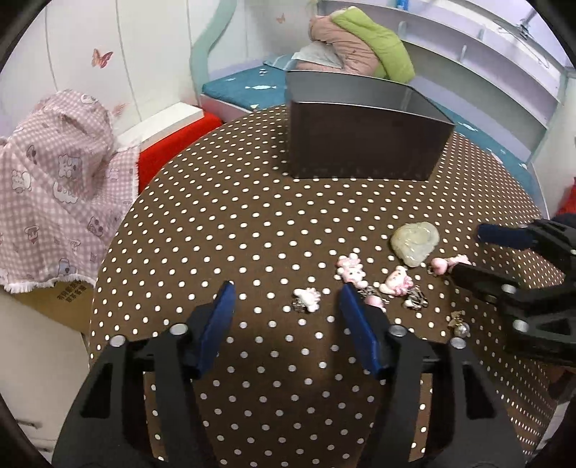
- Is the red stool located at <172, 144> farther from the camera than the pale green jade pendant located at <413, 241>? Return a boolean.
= True
